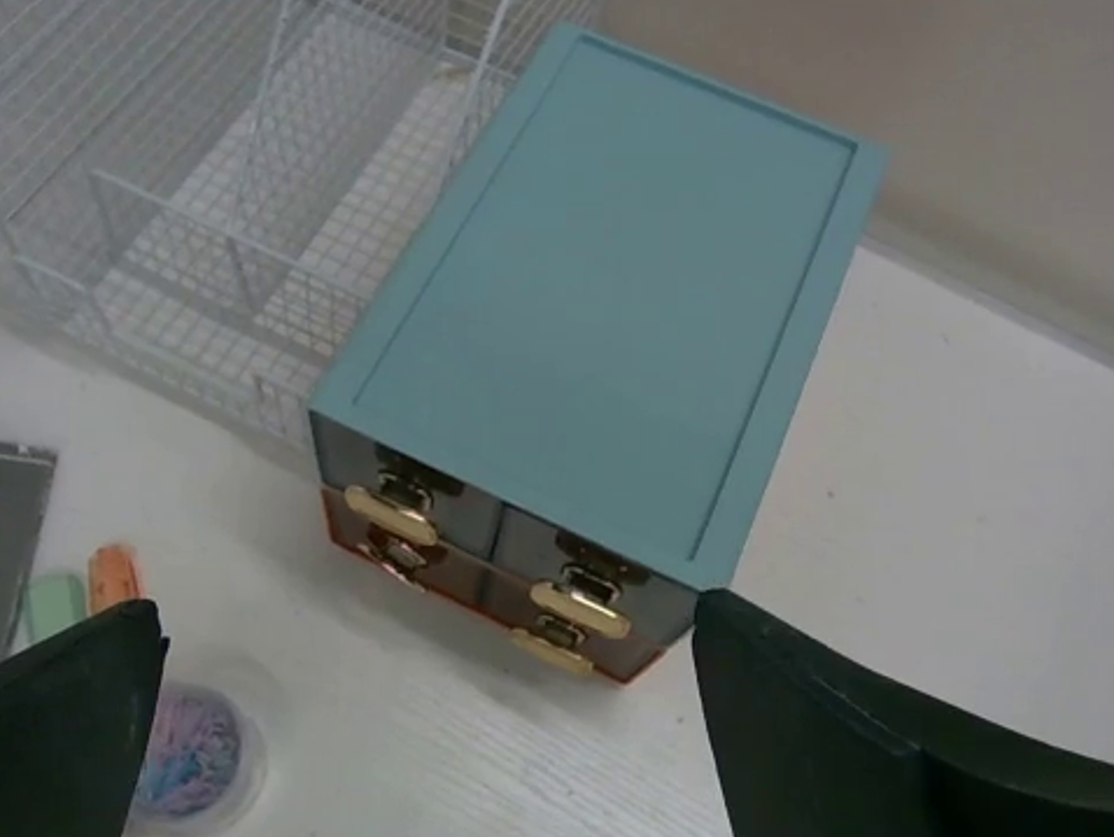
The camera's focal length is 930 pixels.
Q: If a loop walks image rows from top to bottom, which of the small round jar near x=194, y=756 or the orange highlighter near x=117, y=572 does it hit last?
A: The small round jar
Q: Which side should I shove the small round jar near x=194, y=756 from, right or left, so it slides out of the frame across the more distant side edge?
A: Left
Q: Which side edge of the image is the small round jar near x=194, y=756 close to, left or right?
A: Left
